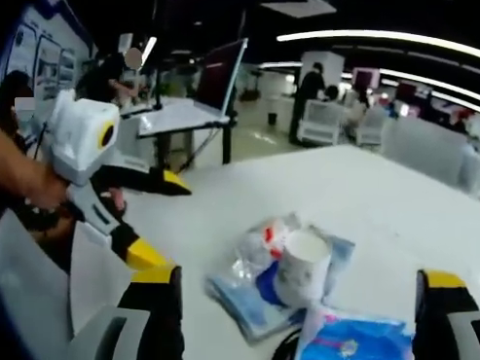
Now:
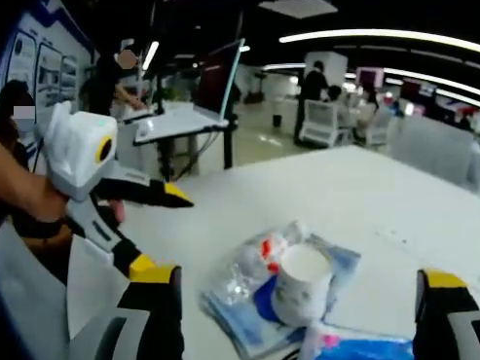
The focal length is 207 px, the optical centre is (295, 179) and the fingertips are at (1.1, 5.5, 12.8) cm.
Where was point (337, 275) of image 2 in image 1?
[334, 262]
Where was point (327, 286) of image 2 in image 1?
[326, 271]
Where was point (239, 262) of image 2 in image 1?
[242, 247]
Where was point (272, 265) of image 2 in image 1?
[274, 250]
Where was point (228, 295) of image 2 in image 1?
[232, 278]
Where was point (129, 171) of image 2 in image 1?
[128, 159]
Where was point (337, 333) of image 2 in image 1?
[336, 313]
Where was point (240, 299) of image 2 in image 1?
[243, 283]
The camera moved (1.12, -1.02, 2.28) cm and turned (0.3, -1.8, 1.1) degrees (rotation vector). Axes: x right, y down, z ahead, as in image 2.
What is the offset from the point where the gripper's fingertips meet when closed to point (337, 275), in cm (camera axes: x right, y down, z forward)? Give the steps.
Same point in image 1: (334, 262)
Lens distortion: too large to triangulate
Depth ≈ 27.1 cm
Right of the camera ≈ 6.0 cm
Down from the camera ≈ 14.0 cm
Offset = (right, down, depth) - fingertips = (6.0, 14.0, 27.1) - (1.1, 5.5, 12.8) = (4.9, 8.5, 14.3) cm
Between the fingers? no
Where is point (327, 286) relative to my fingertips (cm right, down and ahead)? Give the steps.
Same point in image 1: (326, 271)
Lens distortion: too large to triangulate
Depth ≈ 18.6 cm
Right of the camera ≈ 3.2 cm
Down from the camera ≈ 10.8 cm
Offset = (right, down, depth) - fingertips = (3.2, 10.8, 18.6) - (1.1, 5.5, 12.8) = (2.1, 5.3, 5.8) cm
Between the fingers? no
